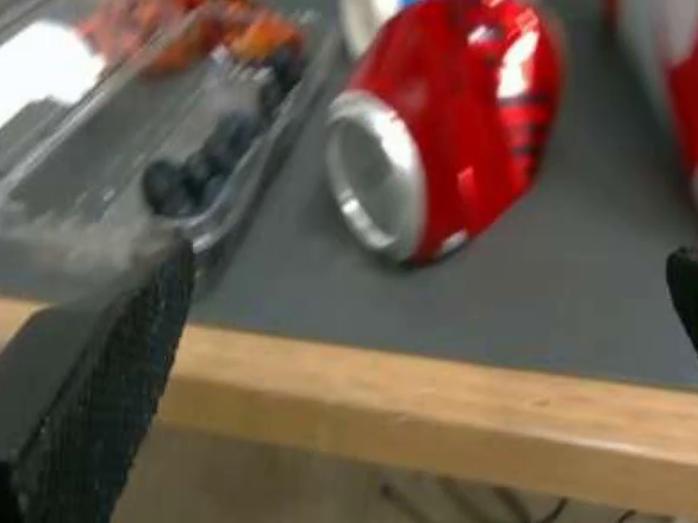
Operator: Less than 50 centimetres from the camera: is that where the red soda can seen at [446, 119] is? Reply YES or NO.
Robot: YES
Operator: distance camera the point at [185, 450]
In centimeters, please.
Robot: 121.1
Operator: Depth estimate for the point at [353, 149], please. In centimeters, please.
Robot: 24.2
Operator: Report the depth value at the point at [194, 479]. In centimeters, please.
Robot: 116.2
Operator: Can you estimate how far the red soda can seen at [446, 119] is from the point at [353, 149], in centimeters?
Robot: 4.0
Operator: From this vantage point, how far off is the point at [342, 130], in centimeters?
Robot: 23.9
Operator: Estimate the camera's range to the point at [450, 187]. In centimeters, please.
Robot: 23.8
